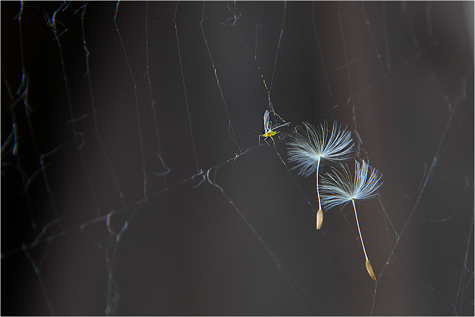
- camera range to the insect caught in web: 0.050 metres
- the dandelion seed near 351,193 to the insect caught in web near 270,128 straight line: 0.016 metres
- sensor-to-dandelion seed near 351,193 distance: 0.053 metres
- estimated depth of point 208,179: 0.050 metres
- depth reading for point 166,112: 0.047 metres
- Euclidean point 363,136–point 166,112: 0.035 metres
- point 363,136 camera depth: 0.062 metres
